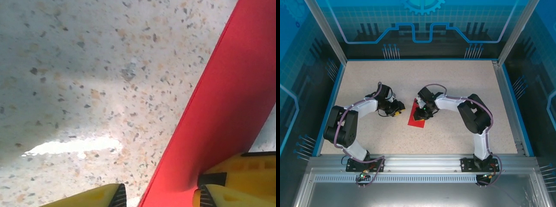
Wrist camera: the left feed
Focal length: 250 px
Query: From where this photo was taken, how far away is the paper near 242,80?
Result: 16.7 centimeters
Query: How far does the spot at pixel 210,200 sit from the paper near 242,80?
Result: 11.5 centimeters
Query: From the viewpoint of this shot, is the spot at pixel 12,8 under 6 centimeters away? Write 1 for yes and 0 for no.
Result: 0
